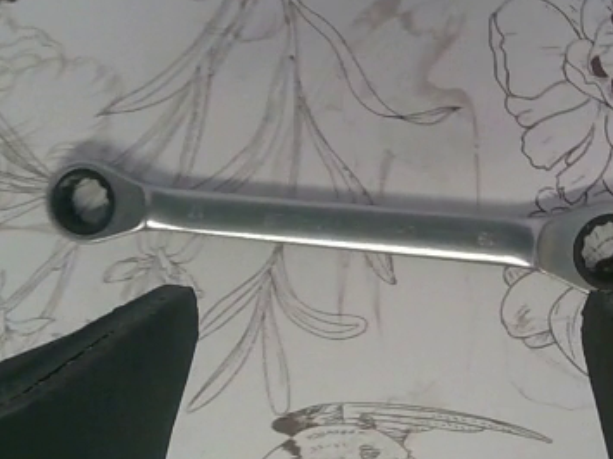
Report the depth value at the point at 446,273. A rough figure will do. approx. 26cm
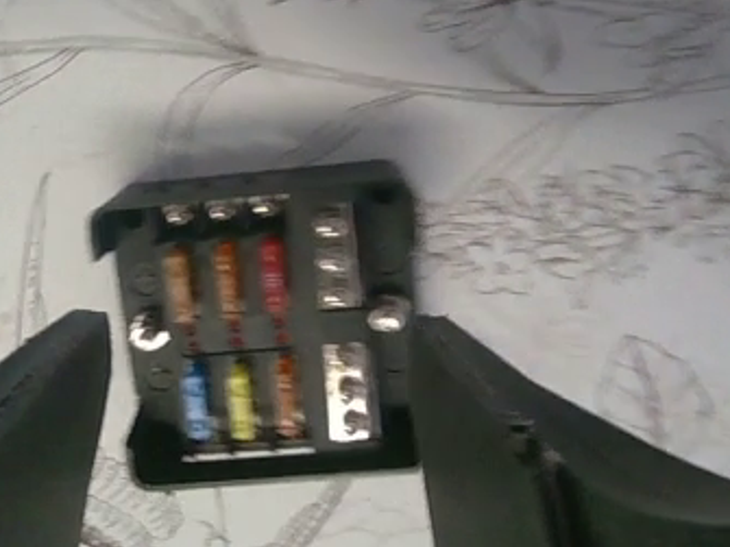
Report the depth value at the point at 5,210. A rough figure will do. approx. 25cm
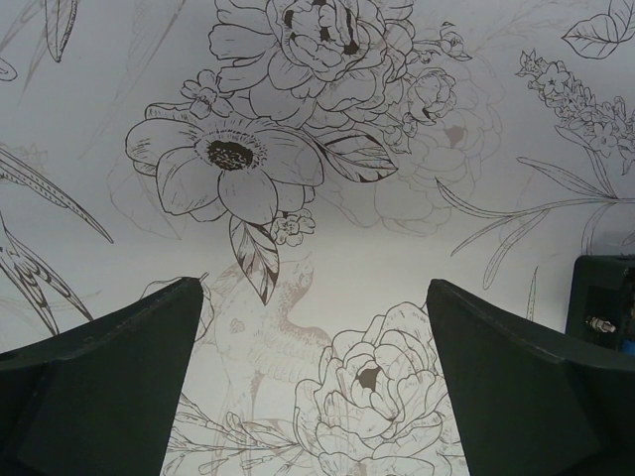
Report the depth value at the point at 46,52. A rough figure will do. approx. 18cm
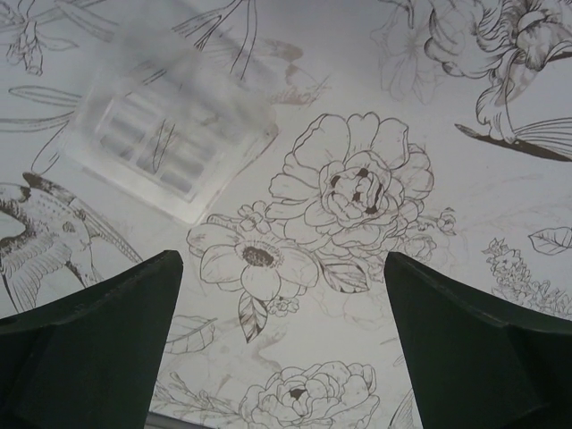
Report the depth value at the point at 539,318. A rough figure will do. approx. 8cm
